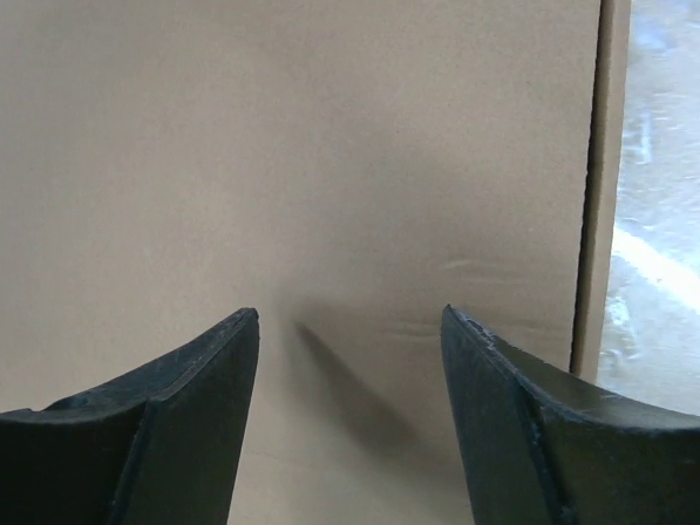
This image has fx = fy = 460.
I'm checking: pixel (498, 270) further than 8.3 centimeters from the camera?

yes

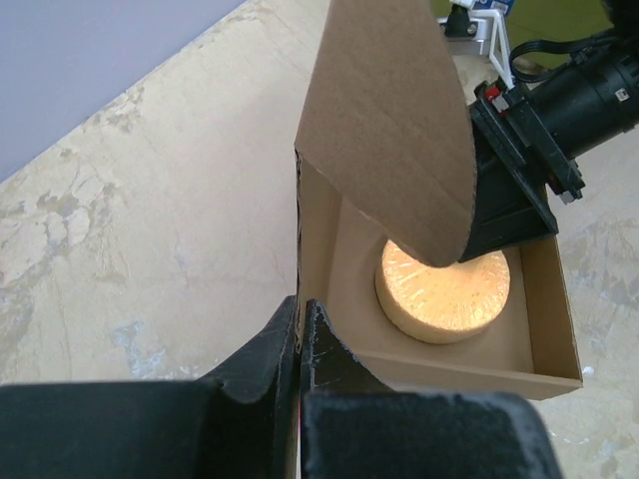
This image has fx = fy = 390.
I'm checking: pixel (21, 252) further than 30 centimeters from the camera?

yes

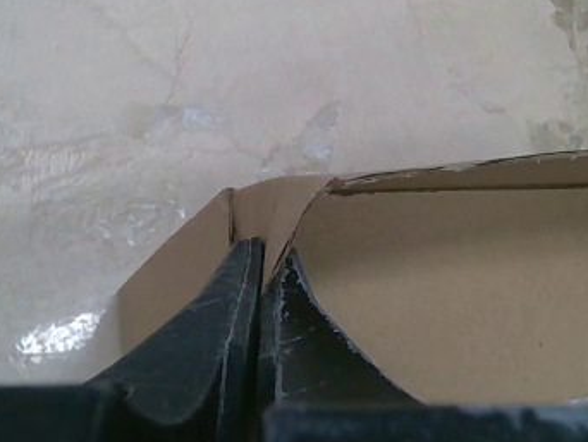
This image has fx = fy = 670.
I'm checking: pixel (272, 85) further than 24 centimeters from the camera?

yes

